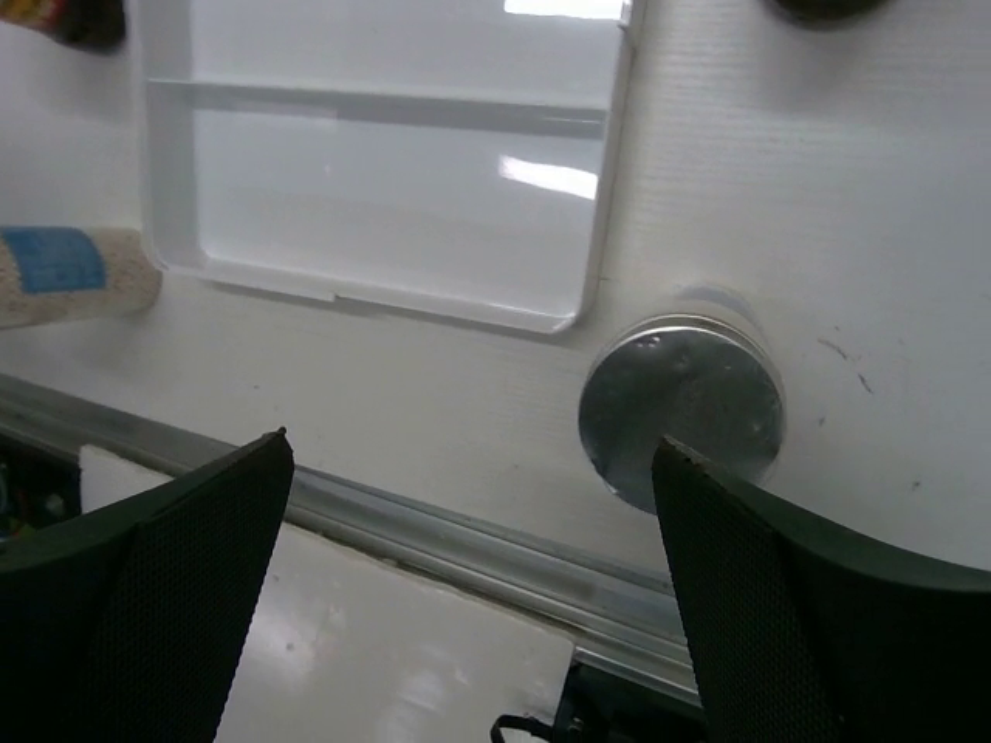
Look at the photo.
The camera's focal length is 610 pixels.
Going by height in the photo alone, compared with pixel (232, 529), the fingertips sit higher.
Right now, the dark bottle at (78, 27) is 395 millimetres from the gripper tips.
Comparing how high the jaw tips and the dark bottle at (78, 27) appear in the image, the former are lower.
